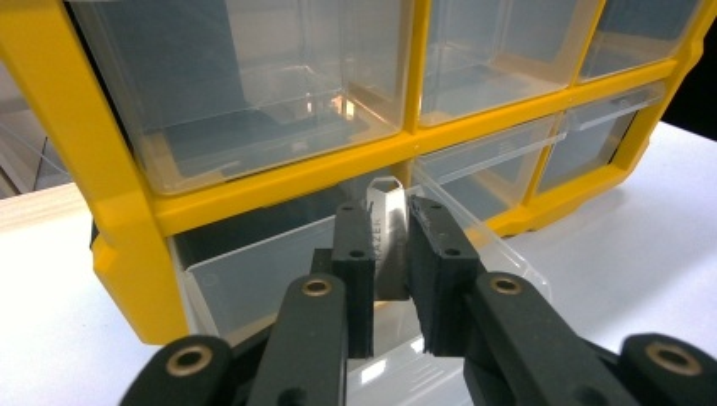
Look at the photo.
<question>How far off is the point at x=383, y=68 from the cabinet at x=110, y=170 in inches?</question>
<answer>4.4</answer>
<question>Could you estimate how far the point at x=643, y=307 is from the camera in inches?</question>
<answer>9.6</answer>
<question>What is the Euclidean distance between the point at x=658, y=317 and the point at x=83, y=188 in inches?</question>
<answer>12.6</answer>
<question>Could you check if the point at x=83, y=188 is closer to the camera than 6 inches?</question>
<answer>yes</answer>
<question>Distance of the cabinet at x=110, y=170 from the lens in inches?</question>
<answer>4.5</answer>
